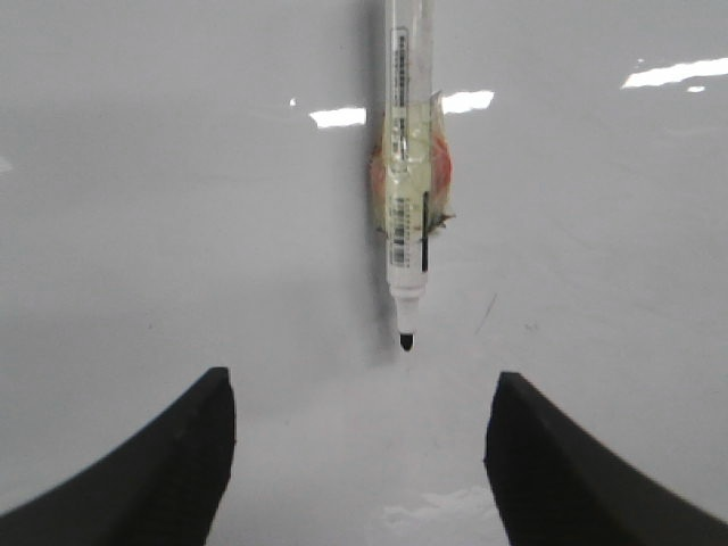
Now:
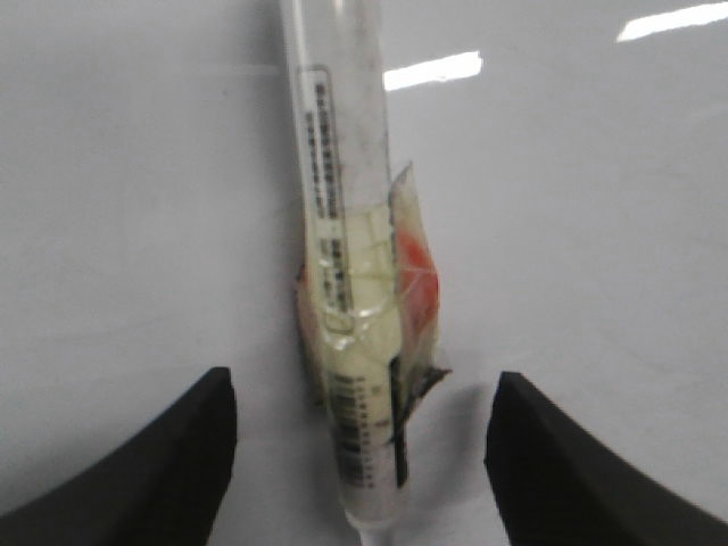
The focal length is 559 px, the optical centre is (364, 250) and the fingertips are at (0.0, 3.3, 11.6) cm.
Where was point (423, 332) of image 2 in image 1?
[441, 191]
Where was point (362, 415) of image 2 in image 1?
[407, 221]
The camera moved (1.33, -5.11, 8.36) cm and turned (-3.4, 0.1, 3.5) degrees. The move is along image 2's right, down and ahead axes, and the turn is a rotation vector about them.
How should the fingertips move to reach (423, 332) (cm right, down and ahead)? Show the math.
Same point in image 1: (441, 191)
Lens distortion: small
With the camera's turn undone = (441, 191) rotated by (3.4, -0.1, -3.5) degrees = (436, 153)
Parallax in y = 153 - 332 = -179 px
Pixels from centre = 153 - 250 = -97 px
Depth = (focal length · move down - pixels from centre · move ahead) / parallax = (559 · (-5.11) - (-97) · 8.36) / (-179) = (-2856.49 - (-810.92)) / (-179) = -2045.57 / (-179) = 11.4 cm
Right of the camera = (x - centre x) · depth / focal length = (423 - 364) · 11.4 / 559 = 1.2 cm
Down from the camera = (y - centre y) · depth / focal length = (332 - 250) · 11.4 / 559 = 1.7 cm
From the fingertips = (right, down, depth) - fingertips = (1.2, 1.7, 11.4) - (0.0, 3.3, 11.6) = (1.2, -1.6, -0.2) cm
Between the fingers? maybe
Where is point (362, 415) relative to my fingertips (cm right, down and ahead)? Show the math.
Same point in image 1: (407, 221)
Lens distortion: small
With the camera's turn undone = (407, 221) rotated by (3.4, -0.1, -3.5) degrees = (403, 185)
Parallax in y = 185 - 415 = -230 px
Pixels from centre = 185 - 250 = -65 px
Depth = (focal length · move down - pixels from centre · move ahead) / parallax = (559 · (-5.11) - (-65) · 8.36) / (-230) = (-2856.49 - (-543.4)) / (-230) = -2313.09 / (-230) = 10.1 cm
Right of the camera = (x - centre x) · depth / focal length = (362 - 364) · 10.1 / 559 = 0.0 cm
Down from the camera = (y - centre y) · depth / focal length = (415 - 250) · 10.1 / 559 = 3.0 cm
From the fingertips = (right, down, depth) - fingertips = (0.0, 3.0, 10.1) - (0.0, 3.3, 11.6) = (0.0, -0.3, -1.5) cm
Between the fingers? yes
